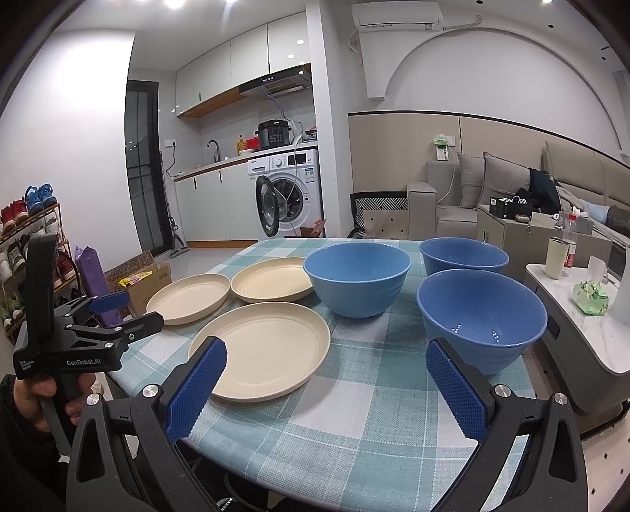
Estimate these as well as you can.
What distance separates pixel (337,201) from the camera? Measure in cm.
179.5 centimetres
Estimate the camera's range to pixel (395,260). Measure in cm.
39.7 centimetres
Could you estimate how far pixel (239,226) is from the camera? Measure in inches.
88.1 inches
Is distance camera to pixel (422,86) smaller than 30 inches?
no
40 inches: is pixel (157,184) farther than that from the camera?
yes
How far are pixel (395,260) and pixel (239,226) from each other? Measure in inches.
83.7 inches
